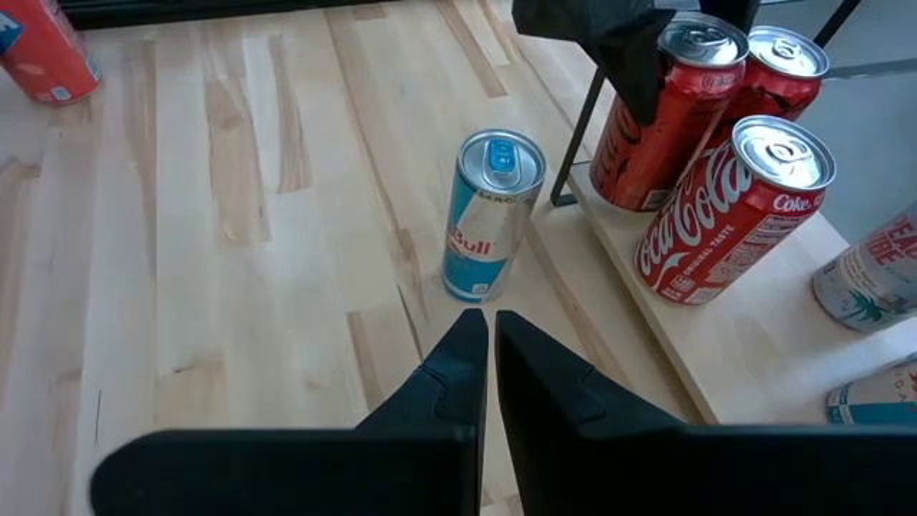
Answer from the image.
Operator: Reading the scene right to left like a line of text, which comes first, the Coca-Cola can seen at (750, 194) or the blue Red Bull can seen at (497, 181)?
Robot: The Coca-Cola can
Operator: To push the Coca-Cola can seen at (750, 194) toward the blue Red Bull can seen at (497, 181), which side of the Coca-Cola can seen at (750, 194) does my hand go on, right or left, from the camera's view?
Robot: Right
